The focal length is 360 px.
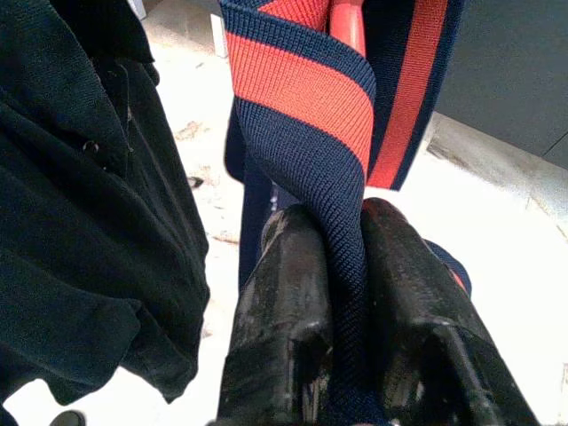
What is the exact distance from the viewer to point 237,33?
0.256ft

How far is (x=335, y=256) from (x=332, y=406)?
0.027 metres

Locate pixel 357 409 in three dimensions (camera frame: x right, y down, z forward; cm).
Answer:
(1.3, 3.7, 6.5)

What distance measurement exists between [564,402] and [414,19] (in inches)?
37.55

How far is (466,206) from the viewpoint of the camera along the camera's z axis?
3.127ft

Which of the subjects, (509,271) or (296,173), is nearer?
(296,173)

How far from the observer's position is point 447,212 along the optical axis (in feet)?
3.080

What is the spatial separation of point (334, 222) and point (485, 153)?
1.159 m

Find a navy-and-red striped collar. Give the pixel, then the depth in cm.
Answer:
(306, 83), 7.7 cm

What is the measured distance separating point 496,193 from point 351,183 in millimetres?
1075

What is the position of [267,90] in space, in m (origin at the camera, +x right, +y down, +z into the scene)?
(-0.004, -0.026, 0.079)

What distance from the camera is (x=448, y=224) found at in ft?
3.022

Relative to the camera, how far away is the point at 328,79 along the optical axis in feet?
0.254

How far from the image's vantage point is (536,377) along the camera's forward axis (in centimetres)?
76.0

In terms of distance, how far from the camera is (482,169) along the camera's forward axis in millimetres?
1022

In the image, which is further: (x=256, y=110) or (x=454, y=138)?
(x=454, y=138)

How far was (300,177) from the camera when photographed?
75mm

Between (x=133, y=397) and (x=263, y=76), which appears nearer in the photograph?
(x=263, y=76)
